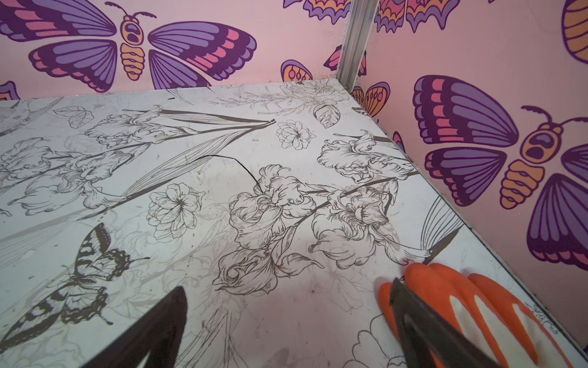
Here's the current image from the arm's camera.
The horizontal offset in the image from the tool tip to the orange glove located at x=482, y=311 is 14.2 cm right.
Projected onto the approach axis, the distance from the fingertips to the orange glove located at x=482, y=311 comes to 3.0 cm.
